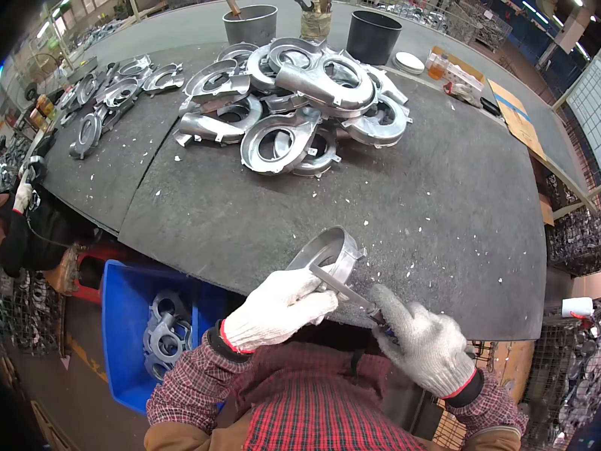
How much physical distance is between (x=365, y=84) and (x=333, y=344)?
0.707 m

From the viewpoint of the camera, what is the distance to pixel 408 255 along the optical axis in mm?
437

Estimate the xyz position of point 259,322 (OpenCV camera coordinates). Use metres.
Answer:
(-0.047, 0.107, 0.240)

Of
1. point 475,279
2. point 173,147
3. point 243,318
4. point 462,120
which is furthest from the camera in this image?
point 462,120

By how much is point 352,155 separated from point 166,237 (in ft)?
1.477

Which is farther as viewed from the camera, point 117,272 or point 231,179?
point 117,272

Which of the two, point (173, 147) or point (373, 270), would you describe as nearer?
point (373, 270)

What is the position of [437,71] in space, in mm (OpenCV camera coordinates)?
(518, -606, 632)

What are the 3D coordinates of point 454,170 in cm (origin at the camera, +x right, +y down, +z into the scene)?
(40.7, -15.0, 50.8)

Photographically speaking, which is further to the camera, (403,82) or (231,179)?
(403,82)

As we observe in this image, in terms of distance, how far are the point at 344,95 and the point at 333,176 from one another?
0.581ft

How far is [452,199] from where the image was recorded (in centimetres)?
48.0

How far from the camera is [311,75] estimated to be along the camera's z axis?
0.361 meters

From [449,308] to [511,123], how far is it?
88.0 centimetres

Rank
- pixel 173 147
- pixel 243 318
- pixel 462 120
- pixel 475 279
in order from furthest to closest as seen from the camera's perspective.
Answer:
1. pixel 462 120
2. pixel 173 147
3. pixel 475 279
4. pixel 243 318

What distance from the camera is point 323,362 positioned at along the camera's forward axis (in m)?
0.467

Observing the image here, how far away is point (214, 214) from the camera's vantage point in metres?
0.455

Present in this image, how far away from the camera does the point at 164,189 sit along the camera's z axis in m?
0.476

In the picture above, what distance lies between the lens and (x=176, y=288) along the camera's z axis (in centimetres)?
77.4

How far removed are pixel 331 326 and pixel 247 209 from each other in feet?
1.409

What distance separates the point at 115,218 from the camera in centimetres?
45.2

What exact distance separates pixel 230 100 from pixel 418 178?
0.484 m

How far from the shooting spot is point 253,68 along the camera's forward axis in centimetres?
45.6
